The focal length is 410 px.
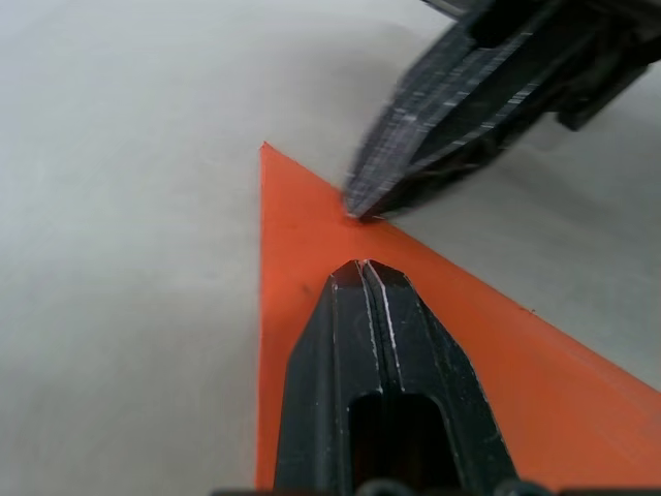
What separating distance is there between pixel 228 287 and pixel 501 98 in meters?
0.08

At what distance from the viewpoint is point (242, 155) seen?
124 millimetres

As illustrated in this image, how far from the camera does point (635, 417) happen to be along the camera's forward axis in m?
0.09

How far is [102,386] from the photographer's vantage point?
0.08 m

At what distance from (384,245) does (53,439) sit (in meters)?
0.08

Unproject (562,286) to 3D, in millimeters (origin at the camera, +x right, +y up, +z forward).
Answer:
(61, -10, 106)

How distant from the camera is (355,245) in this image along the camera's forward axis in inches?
4.10

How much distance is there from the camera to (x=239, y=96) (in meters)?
0.14

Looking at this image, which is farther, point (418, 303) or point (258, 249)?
point (258, 249)

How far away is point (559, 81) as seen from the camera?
89 millimetres

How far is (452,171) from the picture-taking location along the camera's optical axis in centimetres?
10.1

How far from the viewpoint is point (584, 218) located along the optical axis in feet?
0.38

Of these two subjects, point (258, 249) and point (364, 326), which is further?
point (258, 249)

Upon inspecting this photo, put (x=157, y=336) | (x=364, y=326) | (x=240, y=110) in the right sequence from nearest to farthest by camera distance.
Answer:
(x=364, y=326)
(x=157, y=336)
(x=240, y=110)

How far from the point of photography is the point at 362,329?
0.07 meters

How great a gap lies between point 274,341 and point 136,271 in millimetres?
40

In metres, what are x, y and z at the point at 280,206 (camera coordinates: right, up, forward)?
(-0.014, 0.011, 0.113)

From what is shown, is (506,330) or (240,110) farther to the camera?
(240,110)

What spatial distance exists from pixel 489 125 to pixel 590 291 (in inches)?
2.08

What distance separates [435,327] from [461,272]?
4.4cm

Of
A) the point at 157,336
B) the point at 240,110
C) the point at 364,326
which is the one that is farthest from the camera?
the point at 240,110

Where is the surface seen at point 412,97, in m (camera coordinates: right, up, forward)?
(0.019, 0.036, 0.096)
